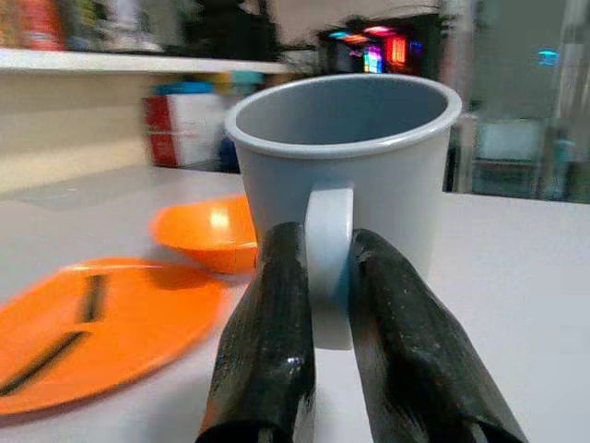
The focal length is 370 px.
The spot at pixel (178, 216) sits 46.5 centimeters from the camera.
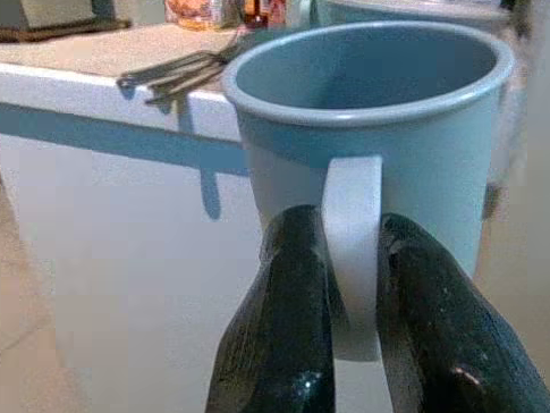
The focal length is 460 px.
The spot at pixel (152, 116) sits 37.8 centimeters from the camera.
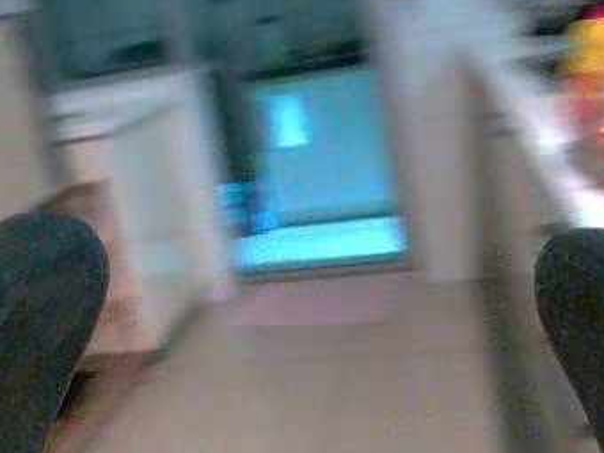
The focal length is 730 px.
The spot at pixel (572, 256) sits 9.7 centimeters from the camera.
